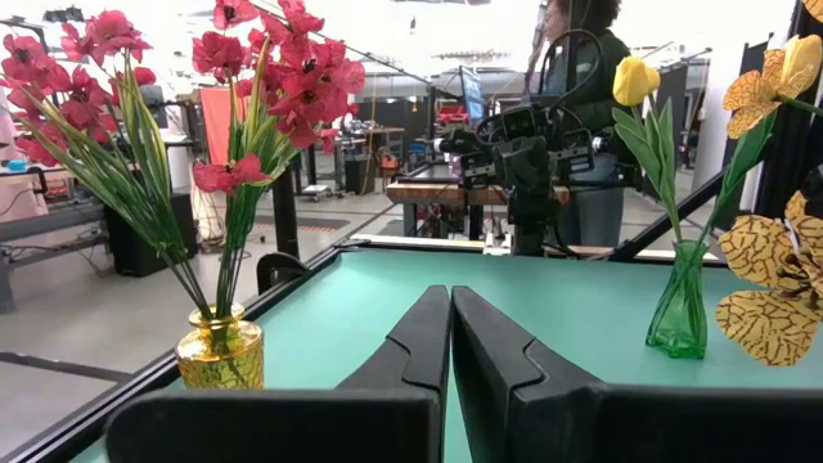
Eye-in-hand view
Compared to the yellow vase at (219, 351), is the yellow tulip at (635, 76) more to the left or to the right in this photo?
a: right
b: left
a
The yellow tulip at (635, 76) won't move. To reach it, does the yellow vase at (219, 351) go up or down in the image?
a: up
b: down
a
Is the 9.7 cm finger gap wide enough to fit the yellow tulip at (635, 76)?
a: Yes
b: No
a
